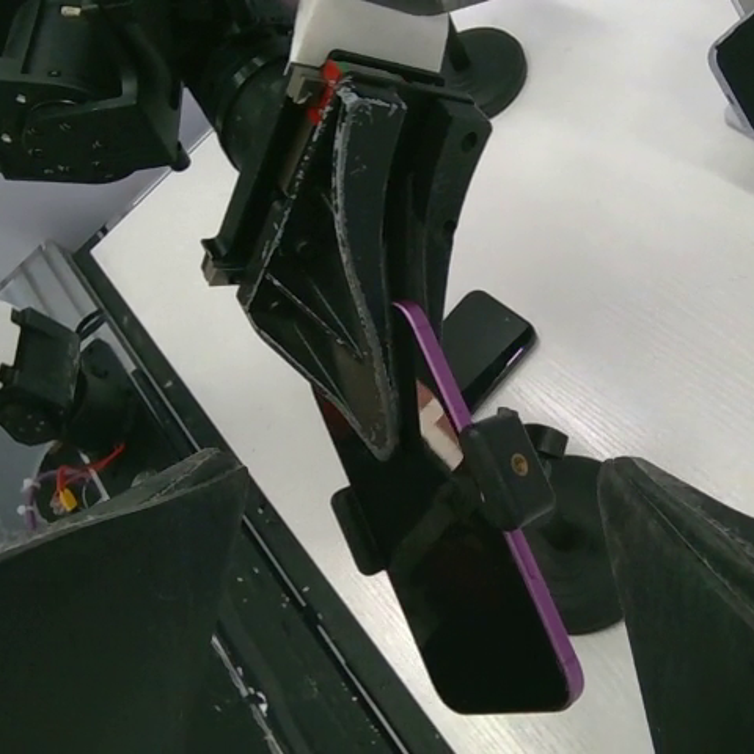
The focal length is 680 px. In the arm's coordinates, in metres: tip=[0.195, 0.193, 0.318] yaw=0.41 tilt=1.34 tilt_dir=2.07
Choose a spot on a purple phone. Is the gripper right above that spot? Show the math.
Purple phone: pixel (467, 580)
Where the gripper would land: (505, 525)
Offset right in the image: about -0.020 m
Offset up in the image: about -0.012 m
Image right, in the arm's axes = (cos(yaw), sin(yaw)) = (cos(0.41), sin(0.41)) = (0.917, 0.399)
Image up, in the arm's axes = (-sin(yaw), cos(yaw)) = (-0.399, 0.917)
Move = offset right * image right + offset up * image up = -0.020 * (0.917, 0.399) + (-0.012) * (-0.399, 0.917) = (-0.014, -0.019) m
New position = tip + move = (0.195, 0.193) + (-0.014, -0.019) = (0.181, 0.174) m
Length of the move = sqrt((-0.014)^2 + (-0.019)^2) = 0.024 m
Lined up (within 0.02 m)? 0.024 >= 0.02, so no
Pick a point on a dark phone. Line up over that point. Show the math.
Dark phone: pixel (489, 336)
Where the gripper would land: (505, 525)
Offset right in the image: about -0.067 m
Offset up in the image: about 0.197 m
Image right, in the arm's axes = (cos(yaw), sin(yaw)) = (cos(0.41), sin(0.41)) = (0.917, 0.399)
Image up, in the arm's axes = (-sin(yaw), cos(yaw)) = (-0.399, 0.917)
Move = offset right * image right + offset up * image up = -0.067 * (0.917, 0.399) + 0.197 * (-0.399, 0.917) = (-0.140, 0.154) m
New position = tip + move = (0.195, 0.193) + (-0.140, 0.154) = (0.055, 0.347) m
Length of the move = sqrt((-0.140)^2 + 0.154^2) = 0.208 m
Already lined up (within 0.02 m)? 0.208 >= 0.02, so no
